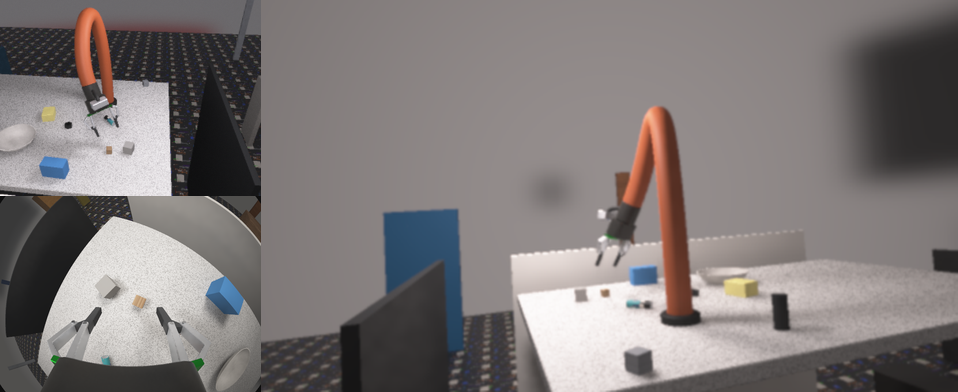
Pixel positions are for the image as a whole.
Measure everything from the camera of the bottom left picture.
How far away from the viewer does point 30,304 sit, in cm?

34.8 centimeters or so.

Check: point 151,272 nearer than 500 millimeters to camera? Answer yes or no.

yes

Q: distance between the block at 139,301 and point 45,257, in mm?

Roughly 482 millimeters in a straight line.

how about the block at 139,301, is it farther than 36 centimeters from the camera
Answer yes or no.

no

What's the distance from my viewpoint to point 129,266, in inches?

It's roughly 9.6 inches from the lens.

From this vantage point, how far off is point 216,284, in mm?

168 millimeters or so.

